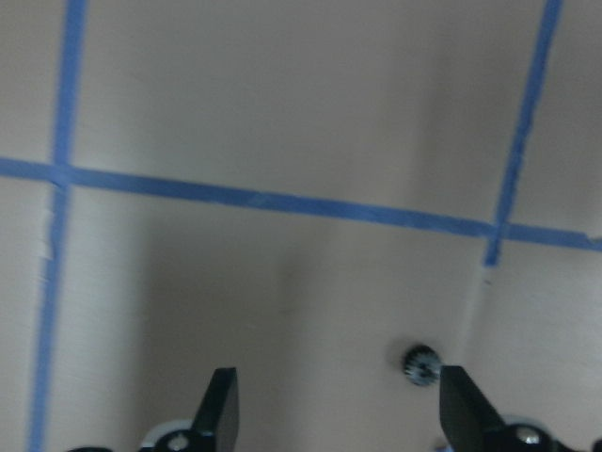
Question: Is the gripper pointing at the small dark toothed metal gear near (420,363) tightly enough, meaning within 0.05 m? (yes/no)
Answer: no

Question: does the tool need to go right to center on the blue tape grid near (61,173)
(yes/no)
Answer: no

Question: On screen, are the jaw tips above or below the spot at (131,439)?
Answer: above

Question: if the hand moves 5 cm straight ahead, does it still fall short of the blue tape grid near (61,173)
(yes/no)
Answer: yes

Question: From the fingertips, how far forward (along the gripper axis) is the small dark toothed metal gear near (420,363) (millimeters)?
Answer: about 97 mm

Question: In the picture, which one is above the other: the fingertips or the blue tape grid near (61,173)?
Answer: the blue tape grid near (61,173)

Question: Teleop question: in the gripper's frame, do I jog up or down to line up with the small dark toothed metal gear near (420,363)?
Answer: down

